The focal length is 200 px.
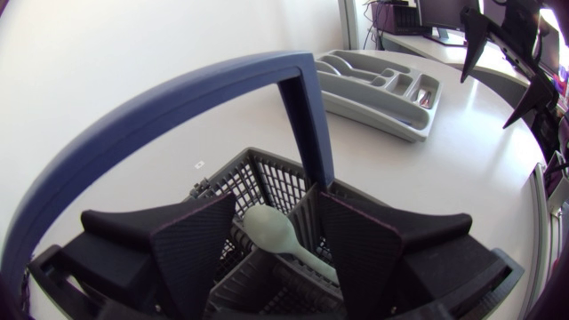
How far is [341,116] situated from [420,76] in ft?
0.892

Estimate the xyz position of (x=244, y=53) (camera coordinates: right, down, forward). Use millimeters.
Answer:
(-114, -334, 679)

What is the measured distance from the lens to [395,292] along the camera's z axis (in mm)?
36

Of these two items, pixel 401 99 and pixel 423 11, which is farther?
pixel 423 11

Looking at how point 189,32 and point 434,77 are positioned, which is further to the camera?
point 189,32

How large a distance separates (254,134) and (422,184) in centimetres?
31.7

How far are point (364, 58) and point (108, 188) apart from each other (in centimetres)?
79.1

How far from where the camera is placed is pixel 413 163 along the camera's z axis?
26.0 cm

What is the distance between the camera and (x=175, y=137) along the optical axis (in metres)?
0.476

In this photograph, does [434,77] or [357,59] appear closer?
[434,77]

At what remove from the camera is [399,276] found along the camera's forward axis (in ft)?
0.117

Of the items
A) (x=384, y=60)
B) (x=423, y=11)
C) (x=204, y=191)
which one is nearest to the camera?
(x=204, y=191)

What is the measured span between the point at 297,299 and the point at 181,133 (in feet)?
1.498

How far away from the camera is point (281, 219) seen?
10.5 centimetres

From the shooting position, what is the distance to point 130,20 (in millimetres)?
357

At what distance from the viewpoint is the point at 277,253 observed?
0.108 metres

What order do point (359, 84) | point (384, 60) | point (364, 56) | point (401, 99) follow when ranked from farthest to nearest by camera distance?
1. point (364, 56)
2. point (384, 60)
3. point (359, 84)
4. point (401, 99)

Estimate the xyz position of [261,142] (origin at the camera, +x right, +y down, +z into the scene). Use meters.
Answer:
(-0.027, -0.005, 0.378)

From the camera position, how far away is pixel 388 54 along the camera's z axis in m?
0.658

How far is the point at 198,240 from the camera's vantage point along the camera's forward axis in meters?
0.063

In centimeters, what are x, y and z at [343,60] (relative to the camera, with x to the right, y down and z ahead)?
(19.3, -24.1, 51.9)

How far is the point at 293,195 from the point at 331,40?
1.120m

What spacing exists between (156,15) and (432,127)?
730 mm
